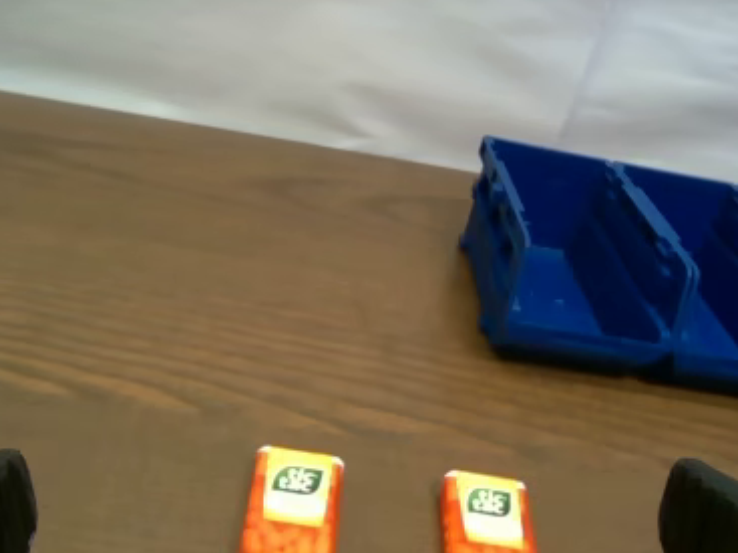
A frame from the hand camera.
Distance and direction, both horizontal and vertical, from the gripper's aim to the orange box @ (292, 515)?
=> 1.0 inches to the left and 5.5 inches down.
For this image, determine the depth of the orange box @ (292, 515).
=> Approximately 10.5 inches.
